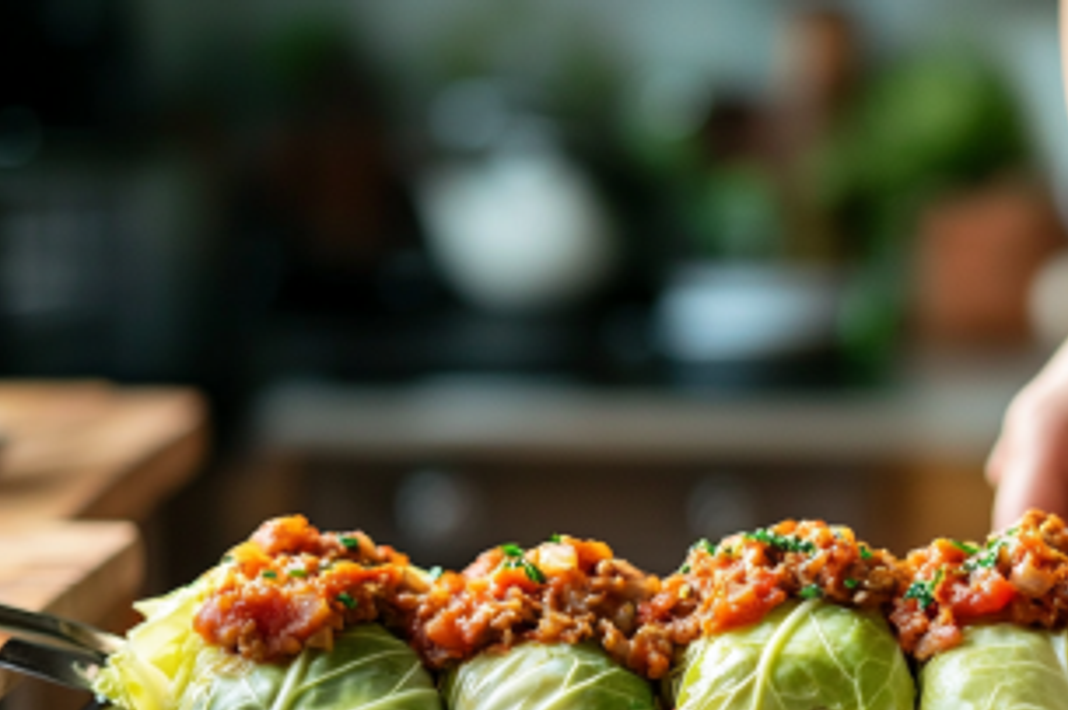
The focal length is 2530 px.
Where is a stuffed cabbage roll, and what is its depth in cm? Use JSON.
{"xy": [288, 683], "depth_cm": 63.4}
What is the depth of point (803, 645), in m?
0.636
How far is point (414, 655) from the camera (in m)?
0.650
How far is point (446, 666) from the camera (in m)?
0.652
